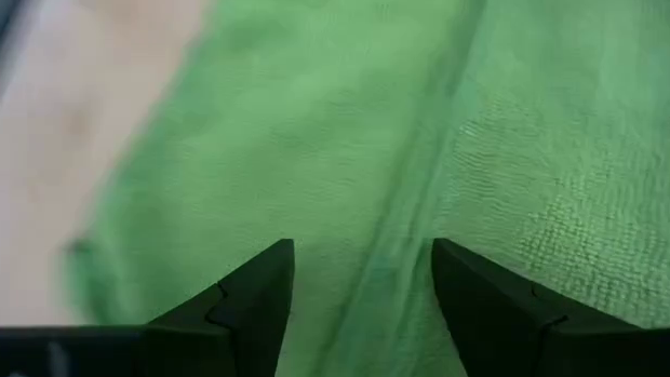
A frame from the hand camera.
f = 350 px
How far off is the spot at <12, 115> from whoever took this picture (mm)? Roughly is fine. Answer: 165 mm
Quick one: depth of the spot at <431, 263> (mm)? Roughly is fine. Answer: 108 mm
How far from the camera would you say the spot at <91, 304> is (mm)? Roughly is fine. Answer: 128 mm
ok so the spot at <461, 253> and the spot at <440, 59>, which one is further away from the camera in this shot Answer: the spot at <440, 59>
Need to know the nearer one: the spot at <205, 266> or the spot at <101, 362>. Answer: the spot at <101, 362>
